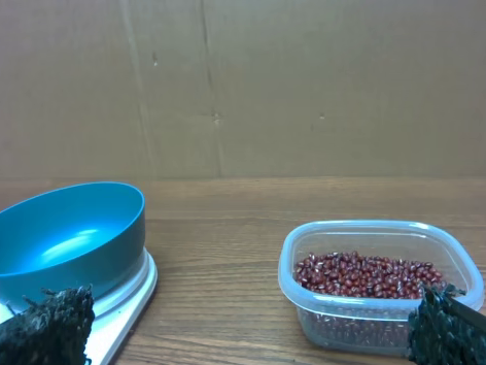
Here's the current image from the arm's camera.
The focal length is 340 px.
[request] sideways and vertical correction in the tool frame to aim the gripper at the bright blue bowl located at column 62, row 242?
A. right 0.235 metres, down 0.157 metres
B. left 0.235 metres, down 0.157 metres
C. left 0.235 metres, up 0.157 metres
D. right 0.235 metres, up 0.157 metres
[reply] B
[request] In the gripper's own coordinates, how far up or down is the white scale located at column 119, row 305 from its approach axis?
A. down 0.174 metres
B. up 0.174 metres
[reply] A
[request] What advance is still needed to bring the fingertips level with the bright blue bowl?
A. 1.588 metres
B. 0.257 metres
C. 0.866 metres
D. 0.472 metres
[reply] B
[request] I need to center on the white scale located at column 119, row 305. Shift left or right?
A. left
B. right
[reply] A
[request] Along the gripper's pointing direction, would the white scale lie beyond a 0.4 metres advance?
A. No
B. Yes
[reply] A
